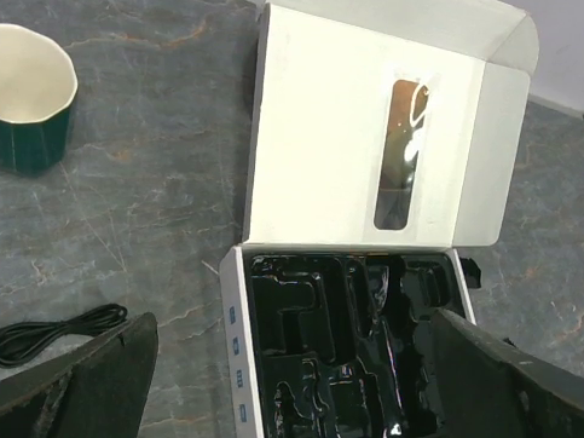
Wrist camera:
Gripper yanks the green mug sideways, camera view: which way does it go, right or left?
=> right
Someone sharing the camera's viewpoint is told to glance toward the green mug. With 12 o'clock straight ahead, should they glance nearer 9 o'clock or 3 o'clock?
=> 9 o'clock
